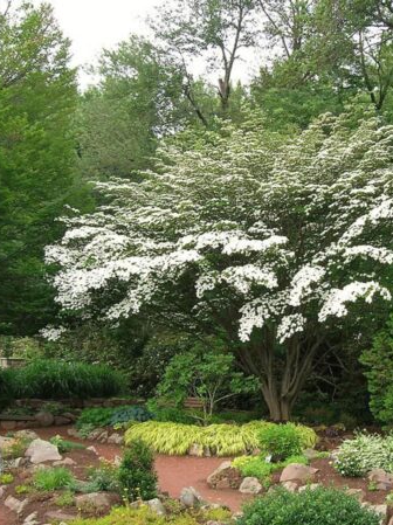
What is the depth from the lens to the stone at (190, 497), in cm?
623.4
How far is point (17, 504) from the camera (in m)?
6.309
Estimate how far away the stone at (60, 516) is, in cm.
568.8
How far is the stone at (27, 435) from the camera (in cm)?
896.9
